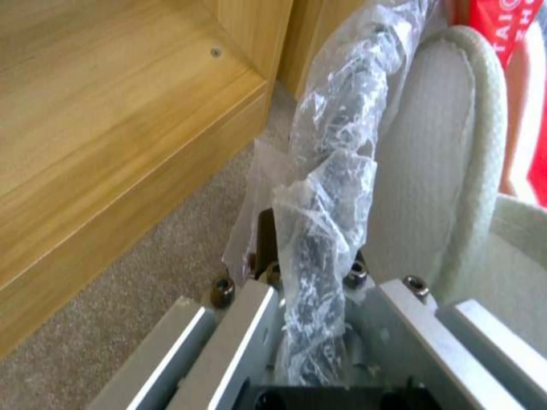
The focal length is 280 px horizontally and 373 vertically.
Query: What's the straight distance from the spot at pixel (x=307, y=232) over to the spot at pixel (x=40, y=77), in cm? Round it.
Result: 36 cm
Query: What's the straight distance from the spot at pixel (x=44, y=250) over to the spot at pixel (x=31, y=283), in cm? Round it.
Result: 3 cm
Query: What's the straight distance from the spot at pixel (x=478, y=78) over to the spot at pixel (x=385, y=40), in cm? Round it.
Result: 5 cm
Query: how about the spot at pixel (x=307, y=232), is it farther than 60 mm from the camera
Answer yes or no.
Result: Yes
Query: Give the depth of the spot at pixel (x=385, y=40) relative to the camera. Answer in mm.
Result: 122 mm
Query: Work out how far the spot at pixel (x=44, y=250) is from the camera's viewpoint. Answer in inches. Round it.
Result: 9 in
